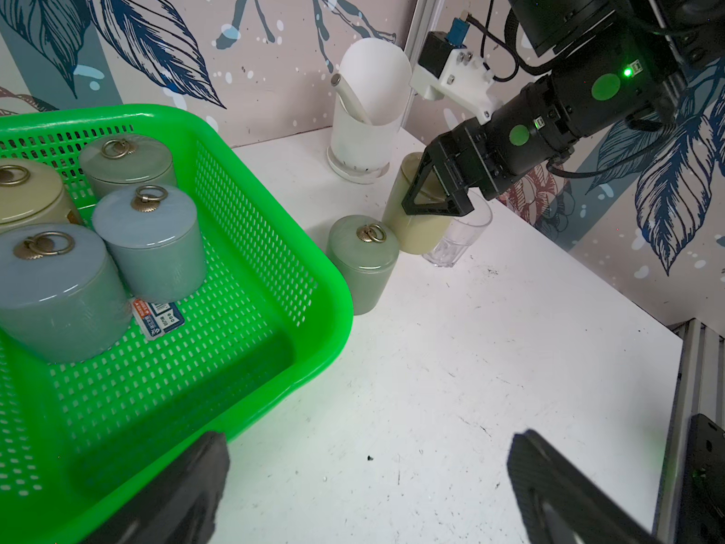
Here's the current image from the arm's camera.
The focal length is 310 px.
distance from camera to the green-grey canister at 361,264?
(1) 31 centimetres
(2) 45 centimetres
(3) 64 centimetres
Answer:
1
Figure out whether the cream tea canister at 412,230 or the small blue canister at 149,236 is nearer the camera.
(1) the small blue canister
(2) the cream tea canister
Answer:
1
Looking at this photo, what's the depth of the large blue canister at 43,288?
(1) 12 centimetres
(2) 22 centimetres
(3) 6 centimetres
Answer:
2
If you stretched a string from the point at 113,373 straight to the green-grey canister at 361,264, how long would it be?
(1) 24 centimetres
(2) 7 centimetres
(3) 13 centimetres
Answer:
1
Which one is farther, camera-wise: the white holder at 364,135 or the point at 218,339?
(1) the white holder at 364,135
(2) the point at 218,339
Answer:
1
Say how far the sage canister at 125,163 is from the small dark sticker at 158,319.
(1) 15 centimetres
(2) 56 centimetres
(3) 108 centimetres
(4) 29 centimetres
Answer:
1
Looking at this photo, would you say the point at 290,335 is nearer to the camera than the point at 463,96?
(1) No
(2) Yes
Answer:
1
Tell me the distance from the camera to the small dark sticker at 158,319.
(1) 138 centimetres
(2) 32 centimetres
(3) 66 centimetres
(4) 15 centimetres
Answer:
2
